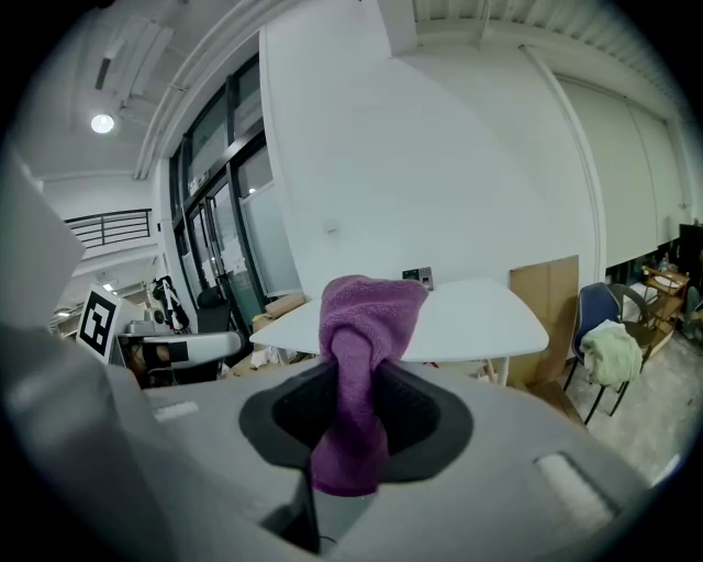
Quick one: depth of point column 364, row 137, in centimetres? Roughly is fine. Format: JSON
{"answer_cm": 90}
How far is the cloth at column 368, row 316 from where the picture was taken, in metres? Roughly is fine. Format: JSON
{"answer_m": 0.11}
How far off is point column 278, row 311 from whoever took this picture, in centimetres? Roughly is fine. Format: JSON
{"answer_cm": 111}
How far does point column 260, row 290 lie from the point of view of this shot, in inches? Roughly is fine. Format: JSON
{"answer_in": 76}
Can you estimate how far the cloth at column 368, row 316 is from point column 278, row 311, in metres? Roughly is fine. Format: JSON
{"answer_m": 1.16}
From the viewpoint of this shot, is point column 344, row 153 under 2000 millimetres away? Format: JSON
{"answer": true}
